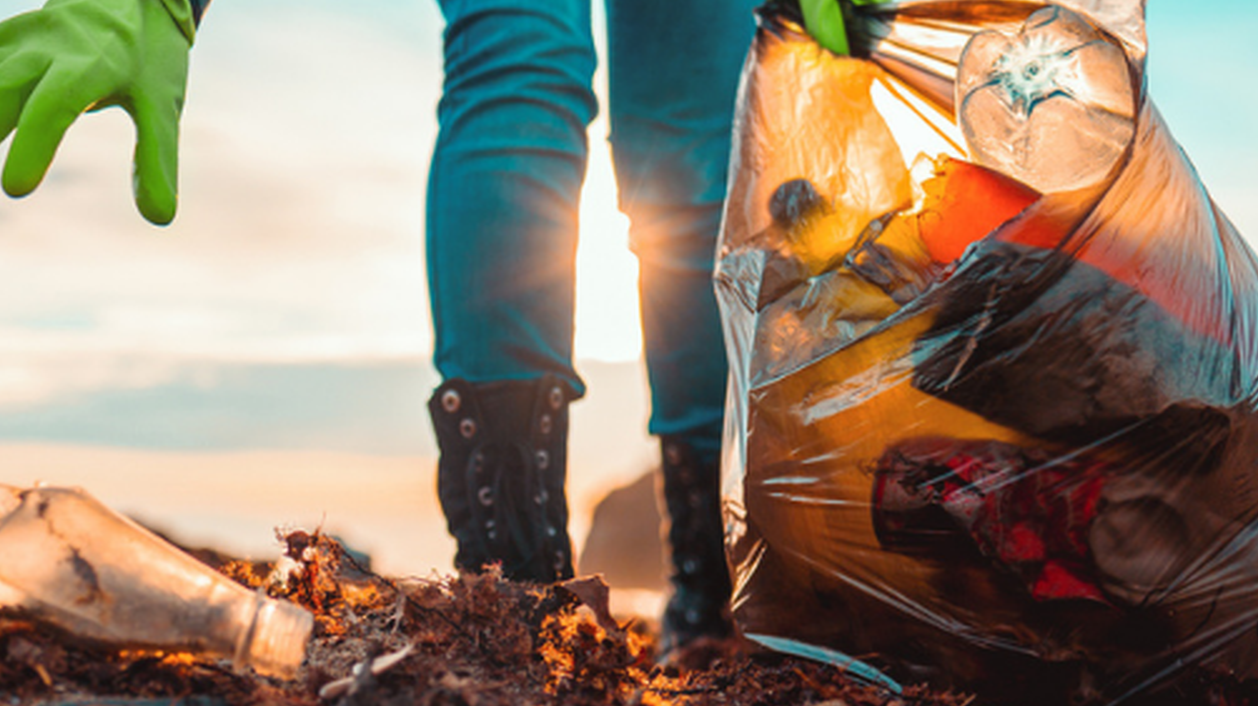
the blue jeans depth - 123 cm
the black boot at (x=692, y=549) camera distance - 130 cm
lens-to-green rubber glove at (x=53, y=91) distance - 83 cm
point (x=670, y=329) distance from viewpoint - 135 cm
